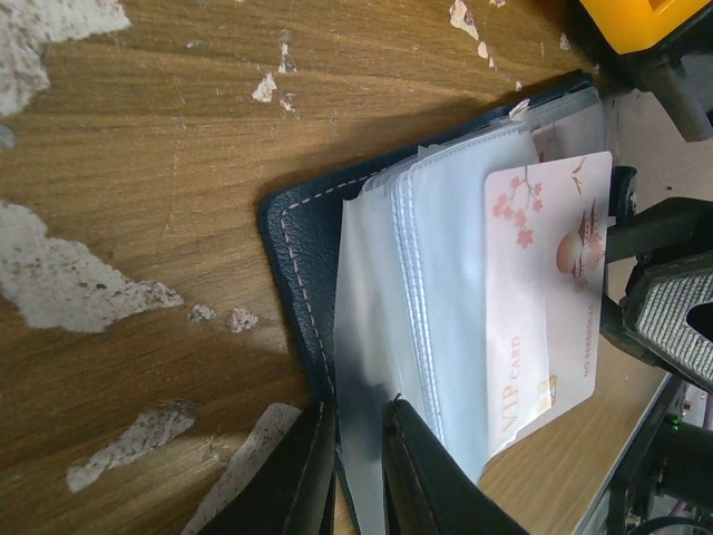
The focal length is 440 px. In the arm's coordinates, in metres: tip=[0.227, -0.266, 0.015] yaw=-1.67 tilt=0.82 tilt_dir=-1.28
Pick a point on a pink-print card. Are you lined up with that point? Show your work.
Pink-print card: pixel (546, 208)
Spot straight below the gripper: (348, 423)
Gap right in the image: about 0.068 m
Gap up in the image: about 0.046 m
Image right, in the arm's axes = (cos(yaw), sin(yaw)) = (cos(-1.67), sin(-1.67)) = (-0.099, -0.995)
Image up, in the arm's axes = (-sin(yaw), cos(yaw)) = (0.995, -0.099)
Move = gap right * image right + gap up * image up = 0.068 * (-0.099, -0.995) + 0.046 * (0.995, -0.099) = (0.039, -0.072) m
Goal = tip + move = (0.227, -0.266) + (0.039, -0.072) = (0.266, -0.338) m
Length of the move = sqrt(0.039^2 + (-0.072)^2) = 0.082 m
Lined up (within 0.02 m)? 0.082 >= 0.02, so no
